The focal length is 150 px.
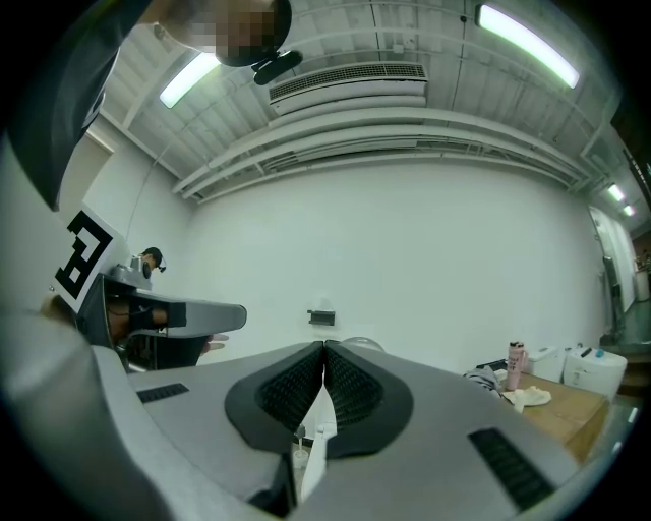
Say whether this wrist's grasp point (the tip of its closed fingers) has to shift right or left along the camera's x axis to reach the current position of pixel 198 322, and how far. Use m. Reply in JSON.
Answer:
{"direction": "left", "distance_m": 0.094}

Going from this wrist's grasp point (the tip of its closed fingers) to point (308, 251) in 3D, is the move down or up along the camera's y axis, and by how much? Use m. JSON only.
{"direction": "up", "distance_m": 0.142}

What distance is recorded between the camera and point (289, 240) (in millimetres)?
1325

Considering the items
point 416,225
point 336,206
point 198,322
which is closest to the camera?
point 198,322

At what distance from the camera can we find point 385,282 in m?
1.016

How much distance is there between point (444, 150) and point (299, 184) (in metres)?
1.578

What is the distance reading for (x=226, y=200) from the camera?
72.57 inches

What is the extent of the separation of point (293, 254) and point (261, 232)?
471 millimetres

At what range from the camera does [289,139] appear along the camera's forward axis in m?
1.243

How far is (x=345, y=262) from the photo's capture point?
1.138 m

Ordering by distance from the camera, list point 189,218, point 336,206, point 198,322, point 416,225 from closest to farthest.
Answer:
point 198,322 < point 416,225 < point 336,206 < point 189,218

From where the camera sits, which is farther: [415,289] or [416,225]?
[416,225]

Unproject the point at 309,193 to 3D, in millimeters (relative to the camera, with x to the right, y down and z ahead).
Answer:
(-161, -686, 1443)

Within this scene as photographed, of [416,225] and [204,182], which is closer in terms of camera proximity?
[416,225]

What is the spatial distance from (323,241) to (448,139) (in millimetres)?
1600

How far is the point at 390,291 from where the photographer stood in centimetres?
98.8

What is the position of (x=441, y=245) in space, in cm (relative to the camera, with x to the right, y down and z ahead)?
(86.2, -12.7, 97.9)

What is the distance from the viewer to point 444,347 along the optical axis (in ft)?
2.534

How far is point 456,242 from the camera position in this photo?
0.952m

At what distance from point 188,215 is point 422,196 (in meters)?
3.339

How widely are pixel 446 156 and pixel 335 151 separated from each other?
112.5 cm

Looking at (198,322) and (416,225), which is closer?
(198,322)

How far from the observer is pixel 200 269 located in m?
1.568

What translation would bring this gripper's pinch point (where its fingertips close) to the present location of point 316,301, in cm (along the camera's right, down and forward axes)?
(-5.5, 21.2, 91.7)

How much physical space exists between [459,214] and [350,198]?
3.116 ft

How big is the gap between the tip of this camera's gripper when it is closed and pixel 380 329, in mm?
975

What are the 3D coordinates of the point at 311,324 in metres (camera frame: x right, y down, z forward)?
(-0.102, 0.439, 1.051)
